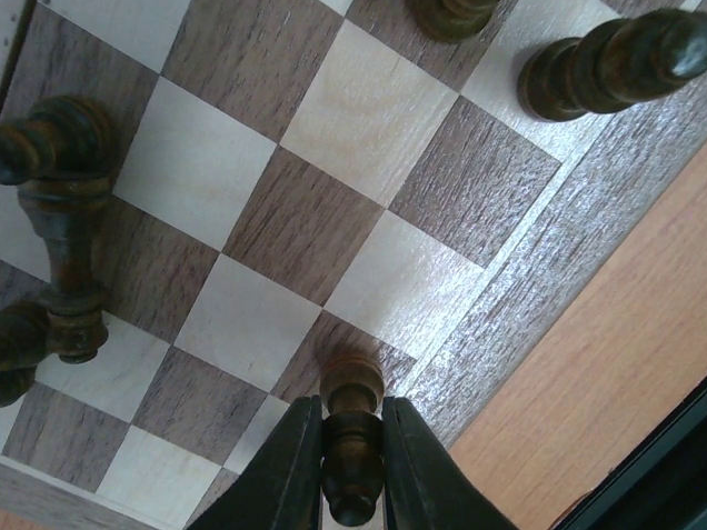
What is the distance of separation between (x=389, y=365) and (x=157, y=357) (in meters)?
0.06

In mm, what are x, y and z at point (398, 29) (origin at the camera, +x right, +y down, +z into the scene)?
(10, -51, 93)

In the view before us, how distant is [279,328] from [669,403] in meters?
0.14

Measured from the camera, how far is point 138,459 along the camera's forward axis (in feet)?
0.43

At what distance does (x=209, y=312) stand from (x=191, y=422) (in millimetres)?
36

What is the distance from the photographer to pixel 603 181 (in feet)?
0.34

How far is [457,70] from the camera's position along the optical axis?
9.6cm

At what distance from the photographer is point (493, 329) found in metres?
0.12

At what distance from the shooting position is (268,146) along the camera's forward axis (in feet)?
0.33

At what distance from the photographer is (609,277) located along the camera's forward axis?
5.38 inches

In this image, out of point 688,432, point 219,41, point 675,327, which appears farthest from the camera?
point 688,432

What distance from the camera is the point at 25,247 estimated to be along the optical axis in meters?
0.11

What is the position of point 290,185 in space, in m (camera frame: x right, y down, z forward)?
(-0.015, -0.019, 0.104)

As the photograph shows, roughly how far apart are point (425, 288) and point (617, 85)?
0.06 metres

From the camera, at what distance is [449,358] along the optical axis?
4.68 inches

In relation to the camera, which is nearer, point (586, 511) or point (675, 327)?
point (675, 327)

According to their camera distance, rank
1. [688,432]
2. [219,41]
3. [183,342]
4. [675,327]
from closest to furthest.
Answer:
[219,41], [183,342], [675,327], [688,432]

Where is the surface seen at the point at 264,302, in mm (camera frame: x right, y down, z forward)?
(-23, 10, 113)

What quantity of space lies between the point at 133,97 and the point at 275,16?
37mm

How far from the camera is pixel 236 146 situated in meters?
0.10

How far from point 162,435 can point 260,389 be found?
0.112 ft

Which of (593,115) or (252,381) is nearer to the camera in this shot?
(593,115)

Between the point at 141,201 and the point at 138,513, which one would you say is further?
the point at 138,513
